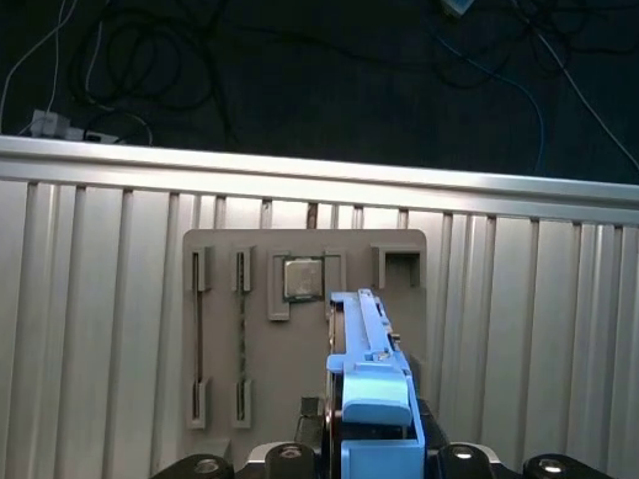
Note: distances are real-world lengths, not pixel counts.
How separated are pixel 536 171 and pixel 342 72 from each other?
573mm

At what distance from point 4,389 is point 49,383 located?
0.123ft

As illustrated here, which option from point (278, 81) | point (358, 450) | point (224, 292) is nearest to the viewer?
point (358, 450)

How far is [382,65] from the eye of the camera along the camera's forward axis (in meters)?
1.246

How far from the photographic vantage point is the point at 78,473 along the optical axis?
0.423 metres

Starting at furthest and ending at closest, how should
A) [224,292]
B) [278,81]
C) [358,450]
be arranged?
[278,81], [224,292], [358,450]

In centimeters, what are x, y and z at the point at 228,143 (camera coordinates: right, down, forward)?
(-23.1, -24.5, 124.9)

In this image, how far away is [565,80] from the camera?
124.9 centimetres

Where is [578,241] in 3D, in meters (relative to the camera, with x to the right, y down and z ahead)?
(0.235, 0.002, 0.429)

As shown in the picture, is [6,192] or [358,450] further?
[6,192]

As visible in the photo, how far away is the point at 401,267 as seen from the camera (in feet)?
1.366

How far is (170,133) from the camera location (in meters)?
1.251

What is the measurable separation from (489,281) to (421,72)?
3.136ft

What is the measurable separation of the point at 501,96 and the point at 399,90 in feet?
0.895

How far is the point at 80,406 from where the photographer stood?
1.387ft

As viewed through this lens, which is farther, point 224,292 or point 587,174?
point 587,174

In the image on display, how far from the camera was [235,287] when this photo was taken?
401mm

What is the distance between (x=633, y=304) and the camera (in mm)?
428

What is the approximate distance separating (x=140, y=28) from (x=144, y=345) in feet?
3.565

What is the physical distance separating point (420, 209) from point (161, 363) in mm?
260

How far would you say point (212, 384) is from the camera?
0.412m

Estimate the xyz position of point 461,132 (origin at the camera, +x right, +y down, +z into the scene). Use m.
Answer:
(0.372, -0.281, 1.254)

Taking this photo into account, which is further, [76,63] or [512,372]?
[76,63]
